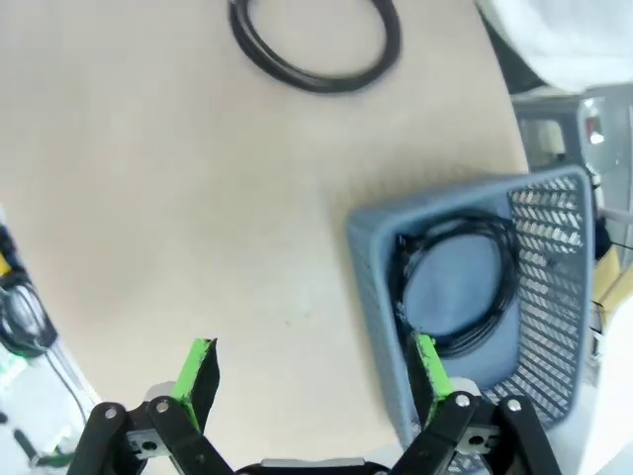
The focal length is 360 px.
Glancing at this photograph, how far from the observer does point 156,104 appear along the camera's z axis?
302mm

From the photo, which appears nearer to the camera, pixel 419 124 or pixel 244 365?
pixel 419 124

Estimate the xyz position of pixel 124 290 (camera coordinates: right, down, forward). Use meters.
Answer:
(-0.202, 0.047, 0.337)

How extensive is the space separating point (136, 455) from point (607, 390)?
865 millimetres

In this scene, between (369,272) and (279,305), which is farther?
(279,305)

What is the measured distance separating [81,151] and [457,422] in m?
0.376

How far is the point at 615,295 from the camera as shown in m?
1.432

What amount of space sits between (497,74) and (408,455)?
16.27 inches

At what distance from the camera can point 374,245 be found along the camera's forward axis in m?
0.234

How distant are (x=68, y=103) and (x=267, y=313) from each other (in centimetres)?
30.7

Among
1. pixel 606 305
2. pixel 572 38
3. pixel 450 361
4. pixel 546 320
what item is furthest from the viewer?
pixel 606 305

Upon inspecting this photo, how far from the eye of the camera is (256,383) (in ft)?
1.258

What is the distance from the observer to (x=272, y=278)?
35.9 cm

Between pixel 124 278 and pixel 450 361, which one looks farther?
pixel 450 361

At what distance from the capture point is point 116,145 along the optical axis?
0.304 meters

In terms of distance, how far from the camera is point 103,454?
0.068 m

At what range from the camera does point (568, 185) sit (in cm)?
27.7

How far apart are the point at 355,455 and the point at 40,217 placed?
492mm

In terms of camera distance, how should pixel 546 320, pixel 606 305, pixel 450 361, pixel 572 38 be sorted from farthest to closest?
pixel 606 305 > pixel 450 361 > pixel 546 320 > pixel 572 38

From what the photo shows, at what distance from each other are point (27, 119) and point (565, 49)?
590 mm

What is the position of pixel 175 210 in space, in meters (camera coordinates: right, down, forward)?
(-0.137, -0.034, 0.328)

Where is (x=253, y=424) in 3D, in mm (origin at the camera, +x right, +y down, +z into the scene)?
(-77, 218, 396)

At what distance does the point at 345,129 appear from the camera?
0.337m
